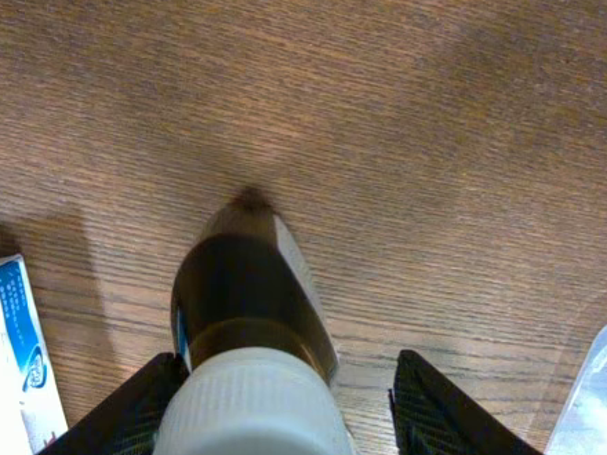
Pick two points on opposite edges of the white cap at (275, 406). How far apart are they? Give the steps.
True span: about 2.6 cm
Edge pixels: (168, 406), (335, 406)
Span in the image = 335 - 168 = 167 px
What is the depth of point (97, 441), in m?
0.060
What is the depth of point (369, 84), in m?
0.156
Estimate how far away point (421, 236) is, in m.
0.168
